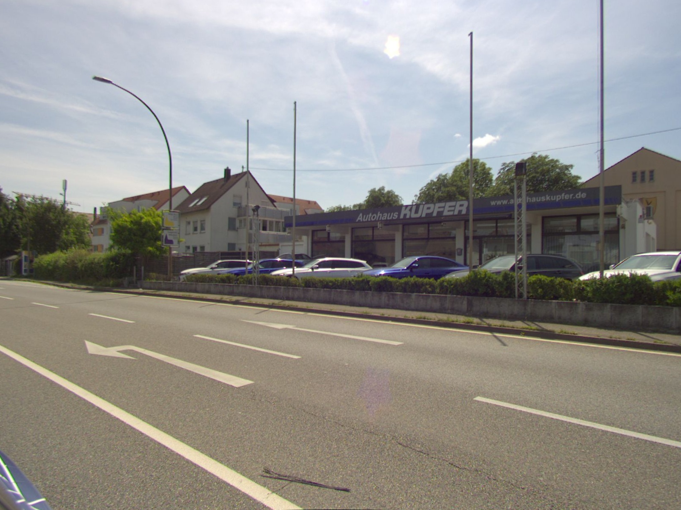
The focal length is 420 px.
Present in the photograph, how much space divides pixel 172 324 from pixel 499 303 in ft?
25.2

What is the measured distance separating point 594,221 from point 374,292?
1326 cm

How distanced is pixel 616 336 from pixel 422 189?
1757 inches

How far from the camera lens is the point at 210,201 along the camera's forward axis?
155 feet

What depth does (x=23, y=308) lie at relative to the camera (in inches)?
574

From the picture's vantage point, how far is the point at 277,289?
50.0 feet

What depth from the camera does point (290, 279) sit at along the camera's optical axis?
15271 millimetres

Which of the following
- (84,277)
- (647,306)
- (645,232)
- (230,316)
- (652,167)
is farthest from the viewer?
(652,167)

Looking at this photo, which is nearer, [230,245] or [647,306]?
[647,306]

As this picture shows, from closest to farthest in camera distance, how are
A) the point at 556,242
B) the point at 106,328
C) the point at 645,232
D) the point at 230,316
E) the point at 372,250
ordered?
1. the point at 106,328
2. the point at 230,316
3. the point at 645,232
4. the point at 556,242
5. the point at 372,250

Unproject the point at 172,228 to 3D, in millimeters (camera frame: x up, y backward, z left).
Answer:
(1321, -21670, 8604)

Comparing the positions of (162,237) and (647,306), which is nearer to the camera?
(647,306)

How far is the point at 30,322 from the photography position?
10941mm

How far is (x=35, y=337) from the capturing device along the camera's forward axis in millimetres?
8543

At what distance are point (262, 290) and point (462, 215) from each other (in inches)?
424

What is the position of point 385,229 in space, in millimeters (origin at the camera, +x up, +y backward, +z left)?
(1452, -24898, -2642)

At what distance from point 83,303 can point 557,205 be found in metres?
19.8

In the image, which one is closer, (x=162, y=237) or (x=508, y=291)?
(x=508, y=291)

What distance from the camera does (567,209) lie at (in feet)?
60.5

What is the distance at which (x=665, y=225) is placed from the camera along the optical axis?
1744 inches

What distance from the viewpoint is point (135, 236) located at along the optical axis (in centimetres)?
2373

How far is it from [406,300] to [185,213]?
4310 centimetres

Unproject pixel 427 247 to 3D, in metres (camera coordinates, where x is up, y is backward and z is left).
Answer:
(0.59, -37.44, -7.70)
